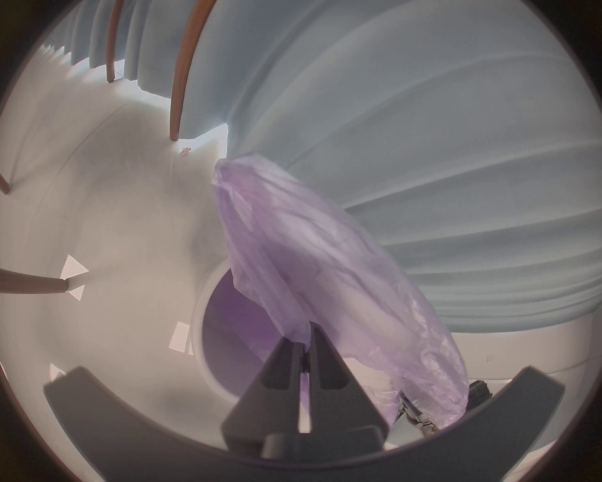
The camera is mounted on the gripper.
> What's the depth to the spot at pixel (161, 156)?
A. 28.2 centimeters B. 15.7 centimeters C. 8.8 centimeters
A. 28.2 centimeters
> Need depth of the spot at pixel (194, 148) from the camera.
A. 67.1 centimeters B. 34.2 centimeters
B. 34.2 centimeters
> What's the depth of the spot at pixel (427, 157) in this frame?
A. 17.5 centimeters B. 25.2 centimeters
A. 17.5 centimeters
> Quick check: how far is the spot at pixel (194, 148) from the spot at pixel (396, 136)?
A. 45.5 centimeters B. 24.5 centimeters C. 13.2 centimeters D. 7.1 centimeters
A. 45.5 centimeters
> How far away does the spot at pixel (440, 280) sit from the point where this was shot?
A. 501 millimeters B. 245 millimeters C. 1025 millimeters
A. 501 millimeters
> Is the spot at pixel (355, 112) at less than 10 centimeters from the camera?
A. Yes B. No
B. No
